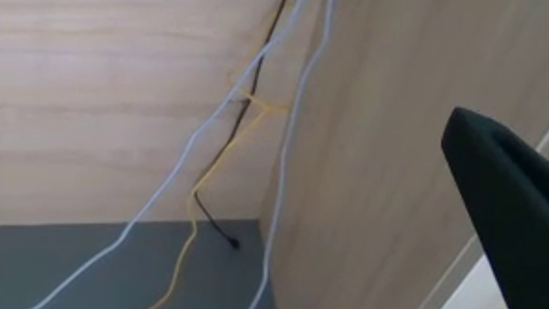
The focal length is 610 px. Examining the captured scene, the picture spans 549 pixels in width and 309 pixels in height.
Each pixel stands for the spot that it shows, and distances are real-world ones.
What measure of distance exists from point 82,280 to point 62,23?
1.557ft

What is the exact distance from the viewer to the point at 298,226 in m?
1.021

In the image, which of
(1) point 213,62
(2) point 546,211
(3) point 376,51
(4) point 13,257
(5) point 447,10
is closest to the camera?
(2) point 546,211

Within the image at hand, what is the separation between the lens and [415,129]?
68.0 centimetres

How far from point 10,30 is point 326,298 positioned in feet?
1.923

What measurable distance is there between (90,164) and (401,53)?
586 millimetres

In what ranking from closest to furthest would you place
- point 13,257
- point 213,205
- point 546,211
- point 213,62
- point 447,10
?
point 546,211 < point 447,10 < point 213,62 < point 13,257 < point 213,205

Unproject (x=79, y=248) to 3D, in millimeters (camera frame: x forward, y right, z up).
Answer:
(1121, -360, -176)

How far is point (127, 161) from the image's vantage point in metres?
1.070

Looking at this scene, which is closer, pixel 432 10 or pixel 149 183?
pixel 432 10

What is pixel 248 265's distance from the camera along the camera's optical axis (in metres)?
1.171

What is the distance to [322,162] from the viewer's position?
921 millimetres

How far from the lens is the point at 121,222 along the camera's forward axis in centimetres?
117.9

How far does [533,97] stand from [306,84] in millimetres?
484

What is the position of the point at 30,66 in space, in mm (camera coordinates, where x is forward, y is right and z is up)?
(887, -359, 130)

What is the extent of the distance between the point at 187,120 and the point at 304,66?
20.9 cm

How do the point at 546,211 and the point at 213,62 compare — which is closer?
the point at 546,211

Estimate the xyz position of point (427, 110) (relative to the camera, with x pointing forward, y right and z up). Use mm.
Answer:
(659, 148, 43)

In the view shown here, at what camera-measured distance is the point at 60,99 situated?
3.092ft

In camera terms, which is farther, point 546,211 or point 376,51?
point 376,51

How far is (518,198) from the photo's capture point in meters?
0.114

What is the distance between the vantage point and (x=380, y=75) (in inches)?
29.60

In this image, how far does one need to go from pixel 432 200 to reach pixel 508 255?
549mm
